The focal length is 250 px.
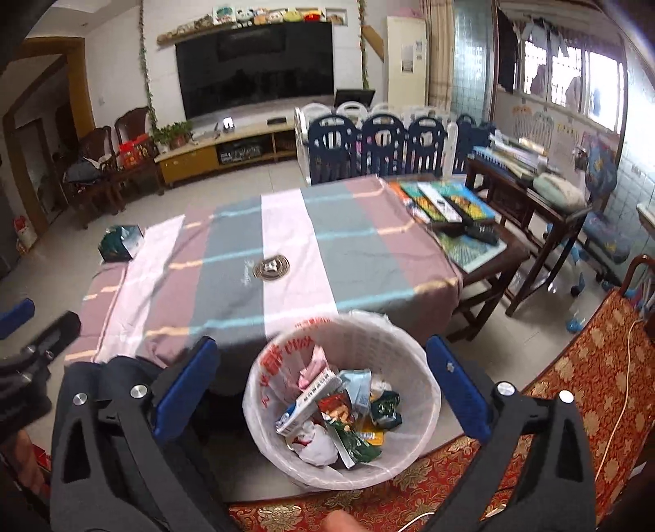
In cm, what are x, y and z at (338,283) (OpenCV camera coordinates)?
(2.8, 3.5, 49.4)

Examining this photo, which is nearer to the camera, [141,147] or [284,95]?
[141,147]

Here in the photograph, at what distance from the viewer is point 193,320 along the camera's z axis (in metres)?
0.432

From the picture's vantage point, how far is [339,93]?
2307mm

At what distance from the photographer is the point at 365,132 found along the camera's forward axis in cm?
158.2

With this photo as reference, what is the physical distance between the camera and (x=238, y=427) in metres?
0.562

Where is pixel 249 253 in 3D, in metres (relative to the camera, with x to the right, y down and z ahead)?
(-0.178, -0.029, 0.579)

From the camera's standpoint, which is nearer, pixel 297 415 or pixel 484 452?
pixel 484 452

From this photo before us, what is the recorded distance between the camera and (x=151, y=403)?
0.063 m

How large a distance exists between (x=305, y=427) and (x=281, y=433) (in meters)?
0.040

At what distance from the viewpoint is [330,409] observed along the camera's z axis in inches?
13.42

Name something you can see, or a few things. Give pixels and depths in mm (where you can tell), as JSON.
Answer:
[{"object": "green packet", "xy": [121, 244], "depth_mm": 559}, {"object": "white basket bin", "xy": [393, 342], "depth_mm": 394}, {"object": "red patterned cushion", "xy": [573, 389]}, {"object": "cloth-covered table", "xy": [287, 229], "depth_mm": 643}]

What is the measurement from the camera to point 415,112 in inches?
86.88

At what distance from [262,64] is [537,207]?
106.73 inches

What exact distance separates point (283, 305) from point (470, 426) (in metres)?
0.411

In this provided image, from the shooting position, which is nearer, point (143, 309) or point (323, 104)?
point (143, 309)

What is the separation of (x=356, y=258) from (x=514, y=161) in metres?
0.790

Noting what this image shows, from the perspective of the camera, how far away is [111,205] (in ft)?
6.424
